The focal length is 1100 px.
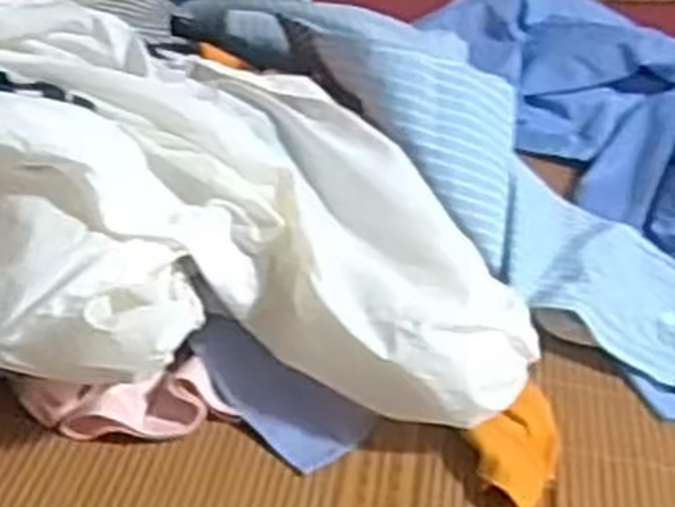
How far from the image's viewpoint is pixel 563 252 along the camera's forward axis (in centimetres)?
87.4

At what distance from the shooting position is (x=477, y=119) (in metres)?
0.875

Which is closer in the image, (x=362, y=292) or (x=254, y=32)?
(x=362, y=292)

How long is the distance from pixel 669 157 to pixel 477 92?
235 millimetres

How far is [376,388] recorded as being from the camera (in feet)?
2.326

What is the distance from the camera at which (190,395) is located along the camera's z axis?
70.9 cm

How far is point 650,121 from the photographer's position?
1.101 meters

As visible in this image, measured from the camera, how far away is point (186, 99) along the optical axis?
2.413 ft

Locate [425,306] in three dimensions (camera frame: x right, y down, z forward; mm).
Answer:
(52, 32, 690)

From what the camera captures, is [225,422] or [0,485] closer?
[0,485]

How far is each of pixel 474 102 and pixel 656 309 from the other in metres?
0.202

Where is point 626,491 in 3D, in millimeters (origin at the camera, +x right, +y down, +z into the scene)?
(174, 146, 718)

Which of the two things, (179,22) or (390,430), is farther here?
(179,22)

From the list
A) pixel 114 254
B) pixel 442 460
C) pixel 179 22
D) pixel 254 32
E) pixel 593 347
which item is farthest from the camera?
pixel 179 22

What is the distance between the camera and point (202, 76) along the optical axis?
2.671 feet

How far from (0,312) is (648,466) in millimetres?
418

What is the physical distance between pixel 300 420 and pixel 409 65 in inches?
11.18

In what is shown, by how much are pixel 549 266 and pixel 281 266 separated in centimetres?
23.8

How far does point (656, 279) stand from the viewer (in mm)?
881

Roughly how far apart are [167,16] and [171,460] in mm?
537

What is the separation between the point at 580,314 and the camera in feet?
2.671

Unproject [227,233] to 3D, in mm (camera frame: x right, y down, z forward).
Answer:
(-70, -13, 700)

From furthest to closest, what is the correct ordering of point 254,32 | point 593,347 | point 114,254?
point 254,32, point 593,347, point 114,254
